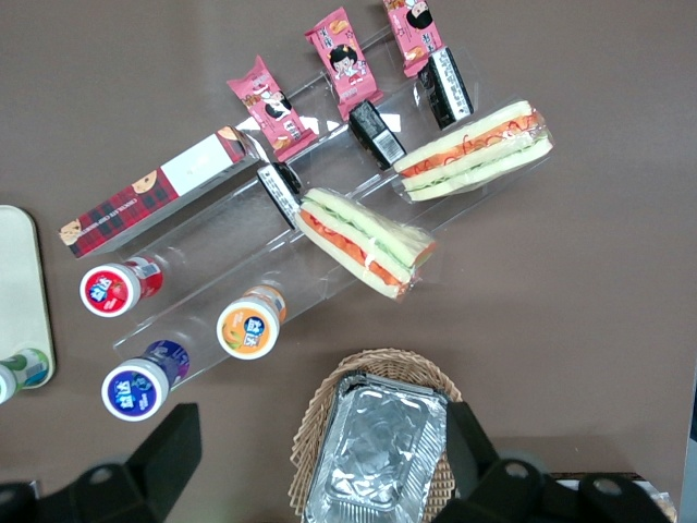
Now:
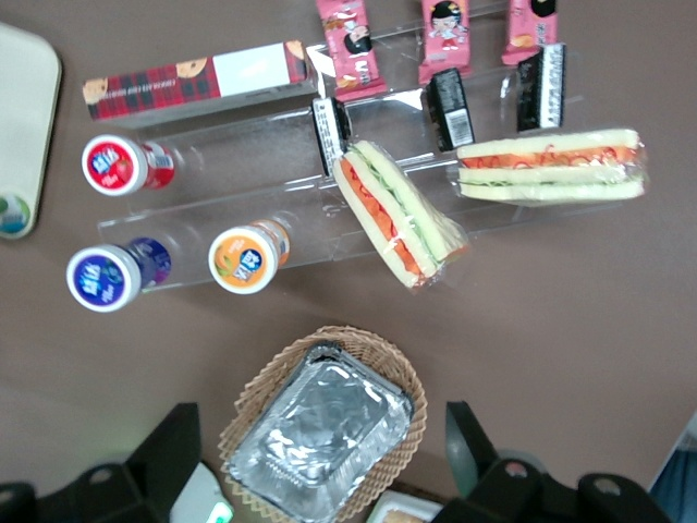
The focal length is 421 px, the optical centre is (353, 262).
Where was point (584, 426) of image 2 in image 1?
[610, 358]
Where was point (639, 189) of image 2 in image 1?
[548, 144]
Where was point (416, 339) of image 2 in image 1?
[429, 338]
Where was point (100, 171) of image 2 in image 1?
[100, 299]
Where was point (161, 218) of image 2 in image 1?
[165, 319]
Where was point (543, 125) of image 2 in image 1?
[458, 118]
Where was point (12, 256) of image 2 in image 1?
[44, 403]
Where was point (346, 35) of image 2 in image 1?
[266, 104]
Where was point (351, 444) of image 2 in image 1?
[408, 456]
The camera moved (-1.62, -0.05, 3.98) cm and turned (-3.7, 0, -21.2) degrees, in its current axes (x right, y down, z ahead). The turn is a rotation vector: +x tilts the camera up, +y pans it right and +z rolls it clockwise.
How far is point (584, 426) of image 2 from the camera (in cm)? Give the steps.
In image 1: (610, 358)
Lens distortion: small
With the camera's turn undone = (610, 358) rotated by (3.7, 0, 21.2) degrees = (559, 415)
Parallax in x = 559 − 584 = -25 px
Pixels from centre = 559 − 353 = 206 px
Depth = (focal length × move right − pixels from centre × move ahead) / parallax = (421 × (-1.62) − 206 × 3.98) / (-25) = (-682.02 − 819.88) / (-25) = -1501.9 / (-25) = 60.1 cm
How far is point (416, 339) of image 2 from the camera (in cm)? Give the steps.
In image 1: (429, 338)
Lens distortion: small
With the camera's turn undone = (429, 338) rotated by (3.7, 0, 21.2) degrees = (401, 333)
Parallax in x = 401 − 416 = -15 px
Pixels from centre = 401 − 353 = 48 px
Depth = (focal length × move right − pixels from centre × move ahead) / parallax = (421 × (-1.62) − 48 × 3.98) / (-15) = (-682.02 − 191.04) / (-15) = -873.06 / (-15) = 58.2 cm
